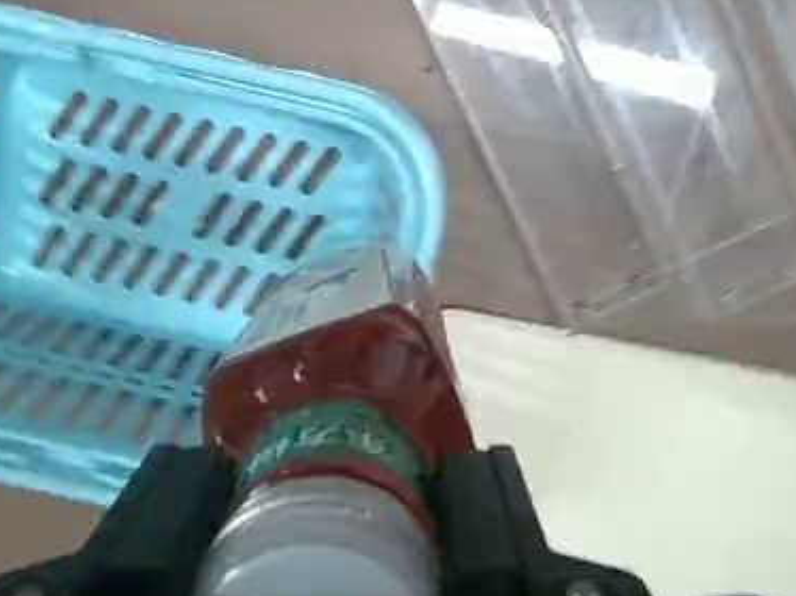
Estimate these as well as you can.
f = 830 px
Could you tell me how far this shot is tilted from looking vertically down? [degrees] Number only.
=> 16
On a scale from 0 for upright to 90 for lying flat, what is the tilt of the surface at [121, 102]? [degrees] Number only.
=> 88
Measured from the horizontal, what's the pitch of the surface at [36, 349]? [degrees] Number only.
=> 86
